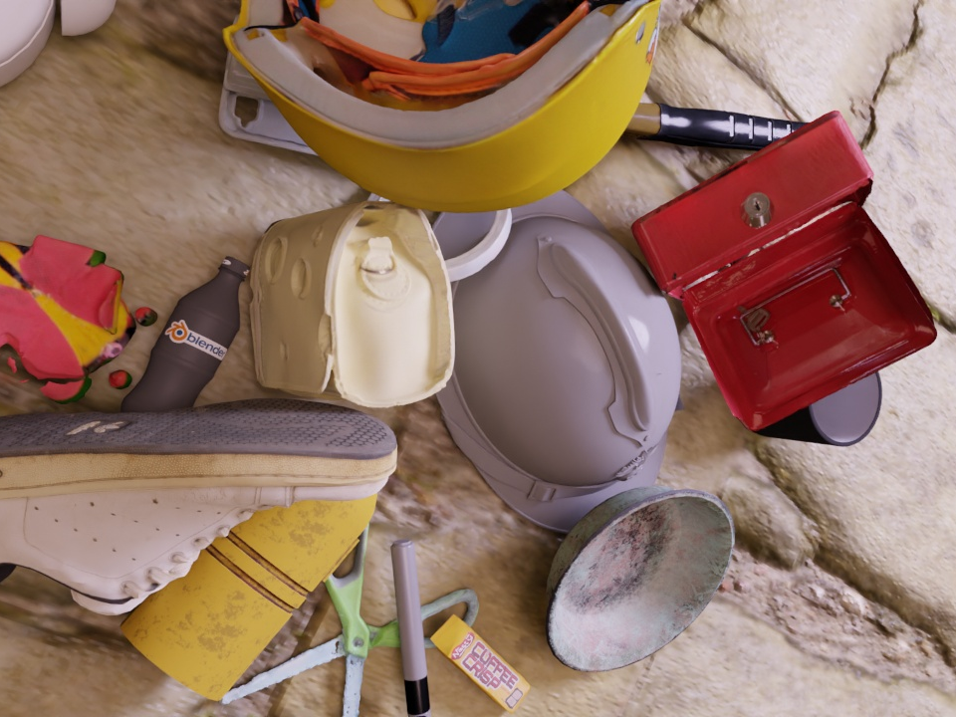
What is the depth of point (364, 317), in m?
0.48
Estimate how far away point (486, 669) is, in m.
0.61
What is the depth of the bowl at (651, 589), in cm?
65.0
